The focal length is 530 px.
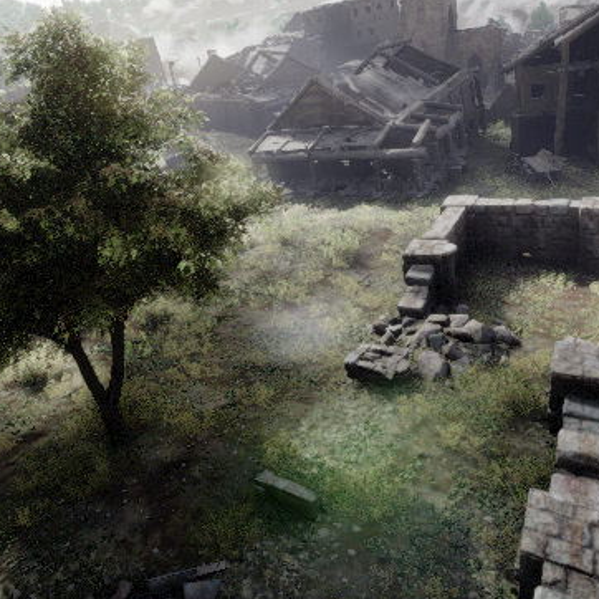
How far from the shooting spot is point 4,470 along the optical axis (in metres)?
12.8

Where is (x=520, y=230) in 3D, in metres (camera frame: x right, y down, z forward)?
(8.61, -2.83, 21.29)

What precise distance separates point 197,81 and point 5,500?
51521mm

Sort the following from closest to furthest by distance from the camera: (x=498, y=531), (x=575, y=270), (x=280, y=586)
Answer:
(x=280, y=586) < (x=498, y=531) < (x=575, y=270)

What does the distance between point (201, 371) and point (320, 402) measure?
157 inches

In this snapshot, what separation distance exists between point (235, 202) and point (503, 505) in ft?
28.5

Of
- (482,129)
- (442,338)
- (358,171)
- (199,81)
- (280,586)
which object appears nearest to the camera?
(280,586)

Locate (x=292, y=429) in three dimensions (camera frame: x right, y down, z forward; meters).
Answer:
(-0.24, 3.08, 13.31)

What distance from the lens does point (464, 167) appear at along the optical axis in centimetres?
3407

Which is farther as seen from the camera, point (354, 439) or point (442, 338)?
point (442, 338)

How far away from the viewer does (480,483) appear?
11.8 metres

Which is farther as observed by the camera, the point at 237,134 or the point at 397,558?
the point at 237,134

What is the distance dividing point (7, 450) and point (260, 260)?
1184 cm

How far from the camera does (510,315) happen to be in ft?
58.5

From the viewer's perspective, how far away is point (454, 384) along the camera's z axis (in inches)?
574

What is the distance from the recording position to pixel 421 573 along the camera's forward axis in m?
10.0

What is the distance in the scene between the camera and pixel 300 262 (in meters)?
22.1

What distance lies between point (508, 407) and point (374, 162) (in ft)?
62.7

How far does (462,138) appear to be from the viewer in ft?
109

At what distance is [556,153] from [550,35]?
9.28 m

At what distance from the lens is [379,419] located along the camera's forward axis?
1364cm

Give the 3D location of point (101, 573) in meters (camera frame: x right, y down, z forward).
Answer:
(-3.67, 4.96, 10.08)

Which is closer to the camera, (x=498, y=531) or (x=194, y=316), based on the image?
(x=498, y=531)
